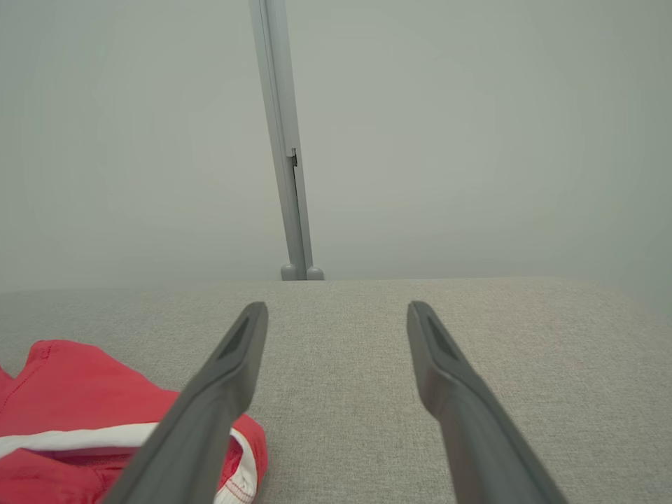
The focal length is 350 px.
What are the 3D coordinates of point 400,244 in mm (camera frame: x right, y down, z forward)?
(139, -15, 762)

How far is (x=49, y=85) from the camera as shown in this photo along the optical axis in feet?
2.283

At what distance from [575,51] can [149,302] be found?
30.51 inches

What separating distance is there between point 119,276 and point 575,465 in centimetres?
98.6

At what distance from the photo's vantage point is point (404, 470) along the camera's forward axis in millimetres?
221

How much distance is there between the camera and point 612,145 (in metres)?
0.638

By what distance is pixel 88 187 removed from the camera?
2.567 feet

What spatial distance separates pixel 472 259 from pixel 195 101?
0.656 meters

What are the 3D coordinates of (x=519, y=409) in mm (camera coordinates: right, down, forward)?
(144, 124, 261)

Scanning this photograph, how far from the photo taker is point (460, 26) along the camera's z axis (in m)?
0.589

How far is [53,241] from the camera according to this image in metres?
0.850

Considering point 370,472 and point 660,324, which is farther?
point 660,324

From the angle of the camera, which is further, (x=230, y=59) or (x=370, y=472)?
(x=230, y=59)

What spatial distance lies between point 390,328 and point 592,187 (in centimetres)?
57.2

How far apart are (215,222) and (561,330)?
691 millimetres

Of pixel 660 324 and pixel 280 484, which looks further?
pixel 660 324

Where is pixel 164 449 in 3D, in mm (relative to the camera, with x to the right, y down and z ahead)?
(-31, 35, 58)

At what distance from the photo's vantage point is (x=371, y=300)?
42.7 centimetres

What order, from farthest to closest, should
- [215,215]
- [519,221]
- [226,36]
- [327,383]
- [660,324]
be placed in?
1. [215,215]
2. [519,221]
3. [226,36]
4. [660,324]
5. [327,383]

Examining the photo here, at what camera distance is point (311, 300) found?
17.06 inches

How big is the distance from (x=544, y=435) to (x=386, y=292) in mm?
238

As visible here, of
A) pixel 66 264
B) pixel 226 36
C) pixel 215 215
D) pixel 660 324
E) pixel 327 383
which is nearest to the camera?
pixel 327 383

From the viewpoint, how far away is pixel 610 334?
13.65 inches
